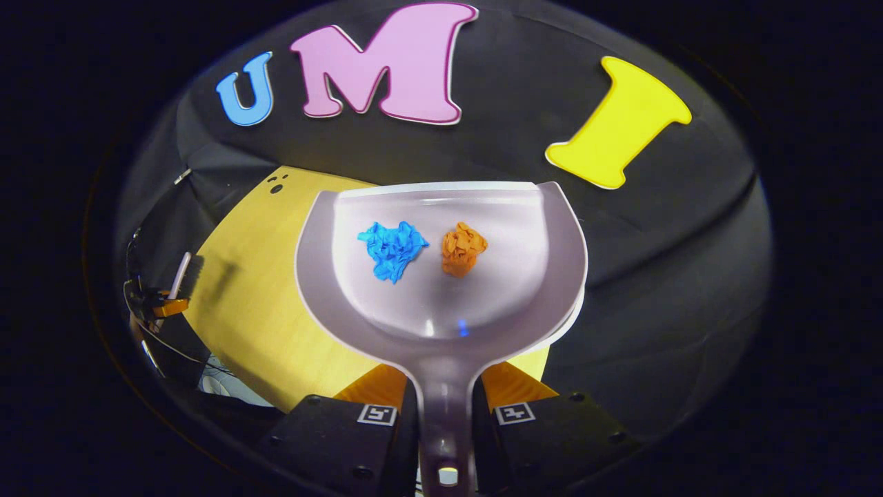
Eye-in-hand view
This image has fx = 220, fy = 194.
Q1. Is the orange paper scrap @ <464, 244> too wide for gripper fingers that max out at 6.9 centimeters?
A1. Nope

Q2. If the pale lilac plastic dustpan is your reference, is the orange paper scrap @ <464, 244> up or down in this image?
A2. up

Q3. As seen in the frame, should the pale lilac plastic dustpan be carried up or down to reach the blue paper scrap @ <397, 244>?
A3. up

